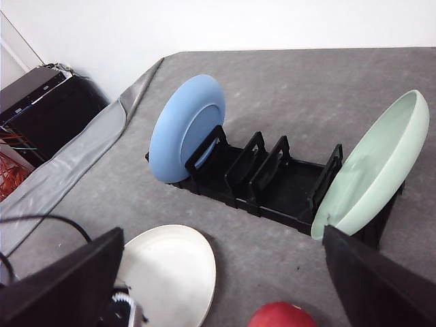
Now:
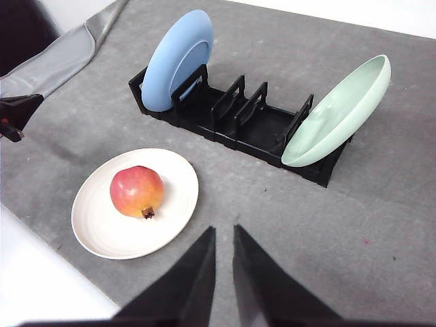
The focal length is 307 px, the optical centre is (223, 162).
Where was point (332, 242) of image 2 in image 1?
out of view
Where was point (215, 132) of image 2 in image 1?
[236, 198]
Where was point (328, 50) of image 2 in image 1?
[361, 82]
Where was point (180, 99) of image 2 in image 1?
[196, 166]
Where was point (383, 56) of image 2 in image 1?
[414, 92]
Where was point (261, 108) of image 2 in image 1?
[286, 163]
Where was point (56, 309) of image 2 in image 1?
out of view
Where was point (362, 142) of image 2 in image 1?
[417, 193]
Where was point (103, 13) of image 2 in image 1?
[135, 86]
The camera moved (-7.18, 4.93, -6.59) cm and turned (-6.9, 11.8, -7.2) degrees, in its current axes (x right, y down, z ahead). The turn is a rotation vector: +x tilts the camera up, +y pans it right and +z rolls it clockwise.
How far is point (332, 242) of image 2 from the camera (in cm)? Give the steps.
Match in image 1: out of view, so can't triangulate
Depth ≈ 43.0 cm
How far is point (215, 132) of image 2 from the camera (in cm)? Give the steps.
Match in image 1: (236, 198)
Lens distortion: small
Without the rotation = (236, 198) rotated by (6.9, -11.8, 7.2) degrees = (170, 158)
Shift in x = 170 - 215 = -45 px
Pixels from centre = 170 - 223 = -53 px
Depth = (focal length · move right - pixels from centre · move ahead) / shift = (307 · (-7.18) - (-53) · (-6.59)) / (-45) = (-2204.26 - 349.27) / (-45) = -2553.53 / (-45) = 56.7 cm
